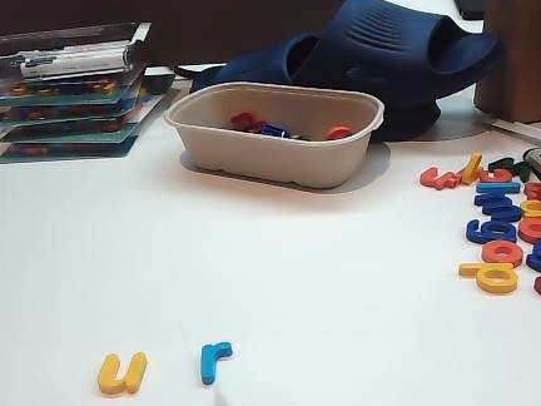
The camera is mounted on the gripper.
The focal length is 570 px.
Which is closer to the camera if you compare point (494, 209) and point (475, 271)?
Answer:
point (475, 271)
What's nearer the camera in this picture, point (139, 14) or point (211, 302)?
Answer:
point (211, 302)
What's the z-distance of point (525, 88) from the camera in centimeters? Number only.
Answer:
52.3
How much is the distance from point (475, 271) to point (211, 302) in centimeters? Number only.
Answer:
16.6
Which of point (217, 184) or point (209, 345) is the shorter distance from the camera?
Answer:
point (209, 345)
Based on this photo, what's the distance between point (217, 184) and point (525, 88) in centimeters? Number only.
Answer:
29.7
